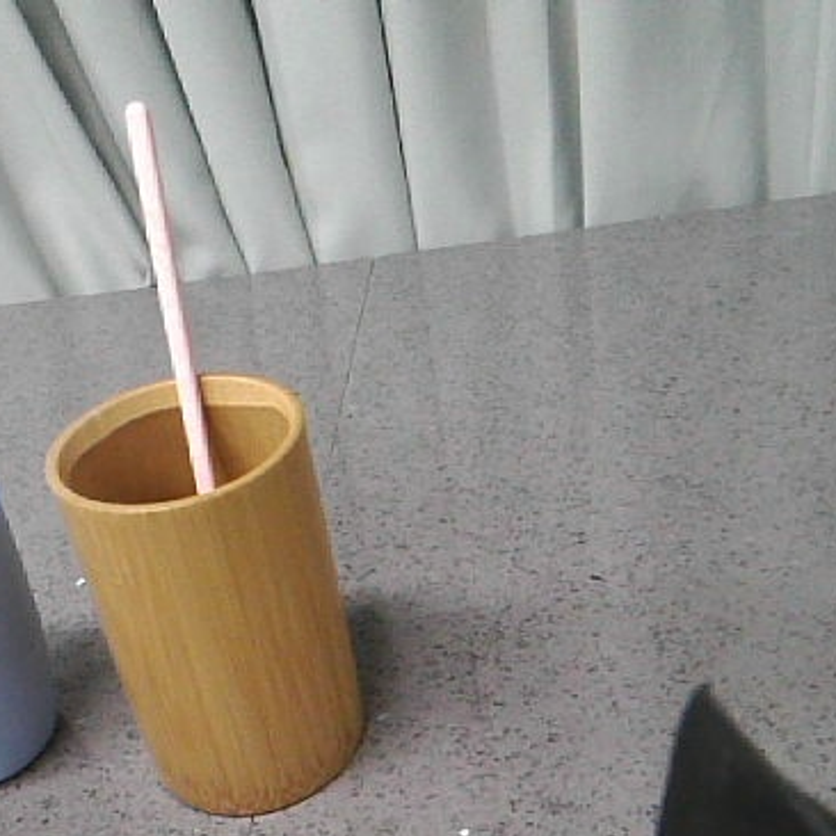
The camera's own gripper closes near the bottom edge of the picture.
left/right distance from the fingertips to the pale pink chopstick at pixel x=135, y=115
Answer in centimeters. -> 5.6cm left.
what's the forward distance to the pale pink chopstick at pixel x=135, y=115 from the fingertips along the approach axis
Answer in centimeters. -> 28.5cm.
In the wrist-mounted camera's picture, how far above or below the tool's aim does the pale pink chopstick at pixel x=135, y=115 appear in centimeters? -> 6.6cm up.
